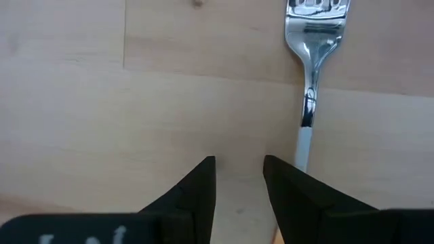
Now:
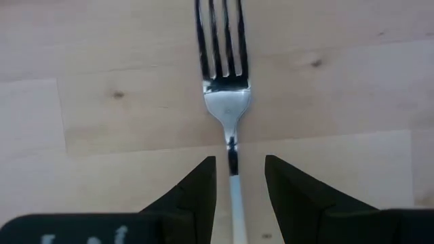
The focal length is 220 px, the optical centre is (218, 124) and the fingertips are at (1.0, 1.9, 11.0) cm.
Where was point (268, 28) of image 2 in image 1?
out of view
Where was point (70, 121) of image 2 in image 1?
[134, 28]
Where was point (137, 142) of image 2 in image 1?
[206, 67]
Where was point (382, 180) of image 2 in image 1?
out of view
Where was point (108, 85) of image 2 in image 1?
out of view
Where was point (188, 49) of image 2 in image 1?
out of view
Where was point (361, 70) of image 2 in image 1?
out of view
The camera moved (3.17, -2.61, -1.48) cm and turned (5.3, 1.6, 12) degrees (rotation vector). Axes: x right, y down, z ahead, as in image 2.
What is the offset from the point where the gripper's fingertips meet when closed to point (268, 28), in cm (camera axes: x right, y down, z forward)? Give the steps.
Match in image 1: out of view, so can't triangulate
Estimated depth ≈ 11.4 cm
Right of the camera = (x − centre x) × depth ÷ focal length = (268 − 218) × 11.4 ÷ 220 = 2.6 cm
Down from the camera = (y − centre y) × depth ÷ focal length = (28 − 124) × 11.4 ÷ 220 = -5.0 cm
From the fingertips = (right, down, depth) − fingertips = (2.6, -5.0, 11.4) − (1.0, 1.9, 11.0) = (1.6, -6.9, 0.4) cm
Would the fingertips close on that exact spot? no
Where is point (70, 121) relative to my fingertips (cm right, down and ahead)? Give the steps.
Match in image 1: (134, 28)
Lens distortion: small
With the camera's turn undone = (134, 28) rotated by (-5.3, -1.6, -12) degrees = (114, 70)
Disparity in y = 70 − 121 = -51 px
Pixels from centre = 70 − 124 = -54 px
Depth = (focal length × move down − pixels from centre × move ahead) ÷ disparity = (220 × (-2.61) − (-54) × (-1.48)) ÷ (-51) = (-574.2 − 79.92) ÷ (-51) = -654.12 ÷ (-51) = 12.8 cm
Right of the camera = (x − centre x) × depth ÷ focal length = (70 − 218) × 12.8 ÷ 220 = -8.6 cm
Down from the camera = (y − centre y) × depth ÷ focal length = (121 − 124) × 12.8 ÷ 220 = -0.2 cm
From the fingertips = (right, down, depth) − fingertips = (-8.6, -0.2, 12.8) − (1.0, 1.9, 11.0) = (-9.6, -2.1, 1.8) cm
Would the fingertips close on that exact spot? no
